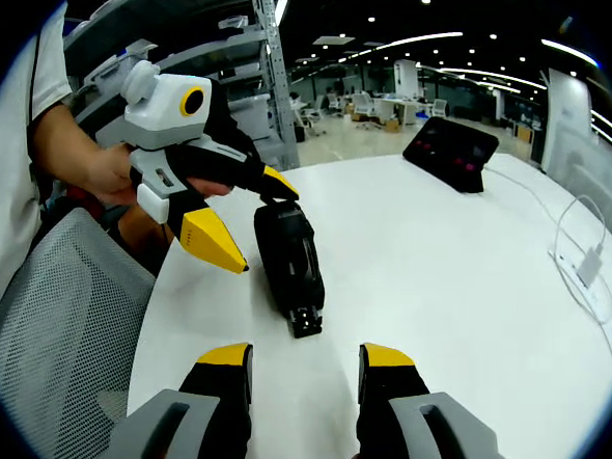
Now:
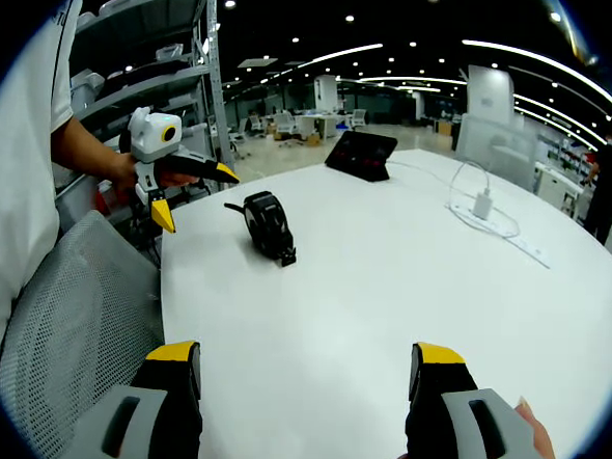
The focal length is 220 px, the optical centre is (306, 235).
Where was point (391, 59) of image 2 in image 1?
[472, 51]
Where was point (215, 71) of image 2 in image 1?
[274, 37]
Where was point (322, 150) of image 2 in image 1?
[400, 137]
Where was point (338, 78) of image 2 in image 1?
[418, 64]
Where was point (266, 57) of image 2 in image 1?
[342, 35]
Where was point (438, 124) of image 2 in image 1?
[517, 127]
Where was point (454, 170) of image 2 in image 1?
[550, 193]
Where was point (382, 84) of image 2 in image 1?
[462, 77]
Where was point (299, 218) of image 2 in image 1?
[353, 239]
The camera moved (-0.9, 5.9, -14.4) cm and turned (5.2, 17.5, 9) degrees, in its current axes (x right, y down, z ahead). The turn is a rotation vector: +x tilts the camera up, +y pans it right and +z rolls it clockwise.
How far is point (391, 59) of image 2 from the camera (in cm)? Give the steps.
Same point in image 1: (472, 51)
Lens distortion: too large to triangulate
Estimated depth ~ 386.9 cm
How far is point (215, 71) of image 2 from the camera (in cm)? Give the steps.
Same point in image 1: (274, 37)
Lens distortion: too large to triangulate
Estimated depth ~ 69.8 cm
